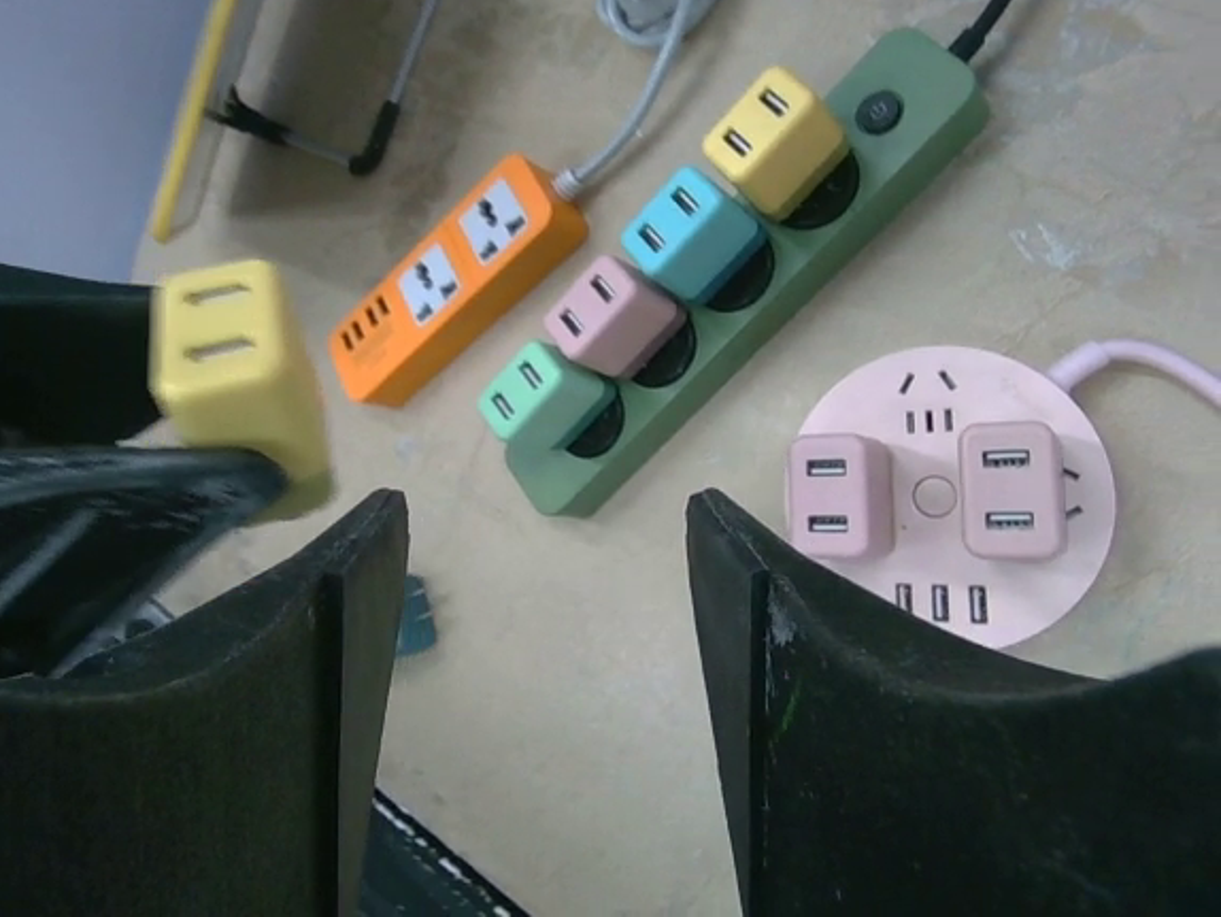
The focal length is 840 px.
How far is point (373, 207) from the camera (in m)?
0.511
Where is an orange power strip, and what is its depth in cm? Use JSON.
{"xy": [509, 235], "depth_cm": 40.8}
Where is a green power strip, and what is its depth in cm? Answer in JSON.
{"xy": [945, 109], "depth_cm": 30.3}
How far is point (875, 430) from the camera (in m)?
0.305
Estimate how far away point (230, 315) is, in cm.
17.0
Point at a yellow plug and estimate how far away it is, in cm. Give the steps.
Location: (779, 141)
Opposite edges: (734, 186), (820, 100)
Span in pixels = sqrt((820 - 734)**2 + (186 - 100)**2) = 122 px
Actual span ~ 4.0 cm
Distance from the camera = focal length * actual span / span in pixels = 840 * 4.0 / 122 = 27.5 cm
